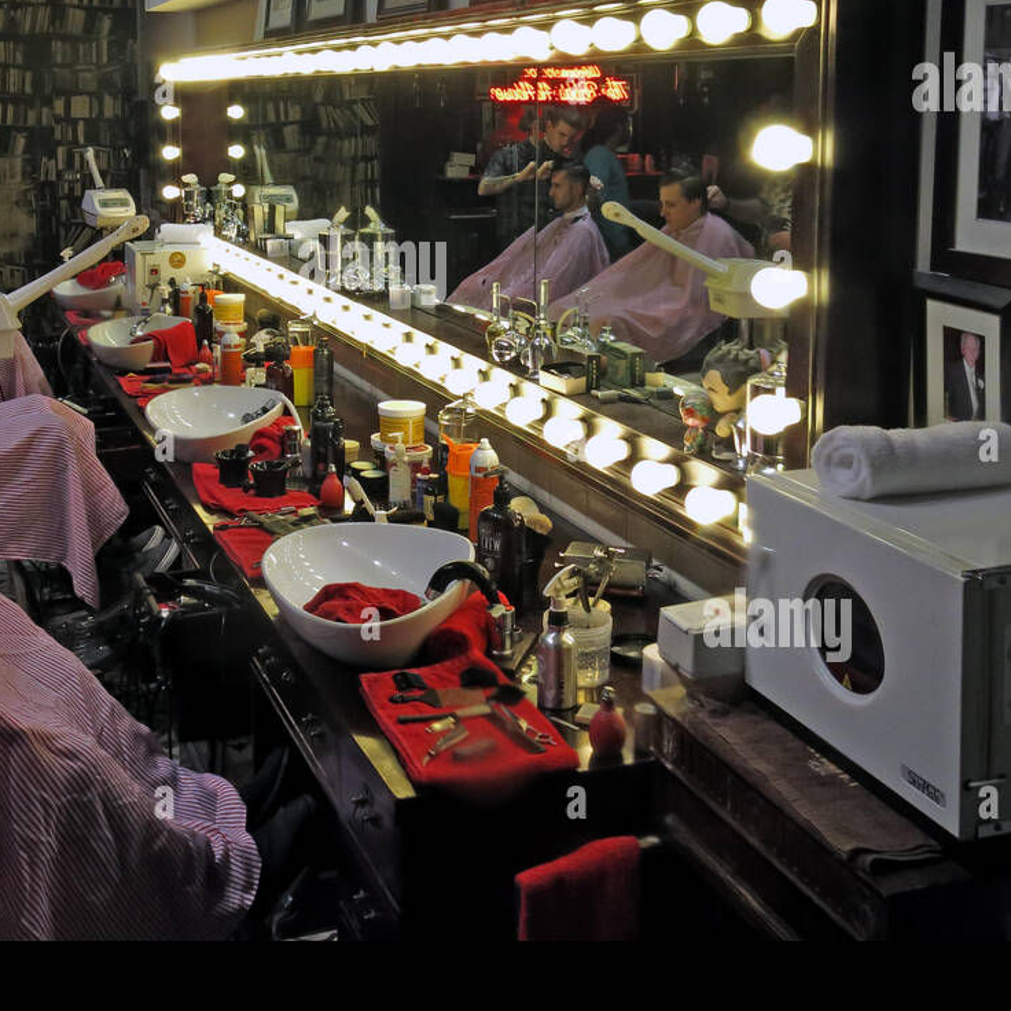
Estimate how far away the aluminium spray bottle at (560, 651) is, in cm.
211.9
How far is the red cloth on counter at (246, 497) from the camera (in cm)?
327.3
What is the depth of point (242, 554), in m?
2.928
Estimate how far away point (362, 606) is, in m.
2.355
